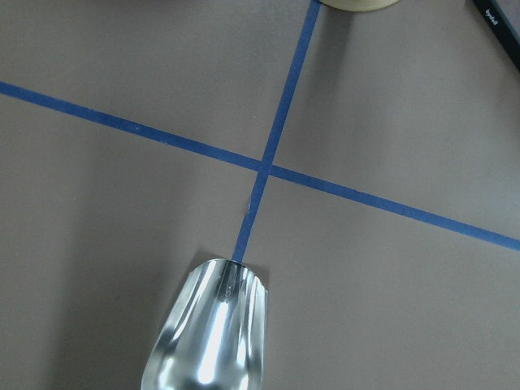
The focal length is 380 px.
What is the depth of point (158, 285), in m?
0.338
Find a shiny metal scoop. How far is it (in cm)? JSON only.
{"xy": [208, 348], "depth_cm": 31.5}
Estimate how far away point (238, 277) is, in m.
0.332
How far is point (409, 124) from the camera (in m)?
0.352
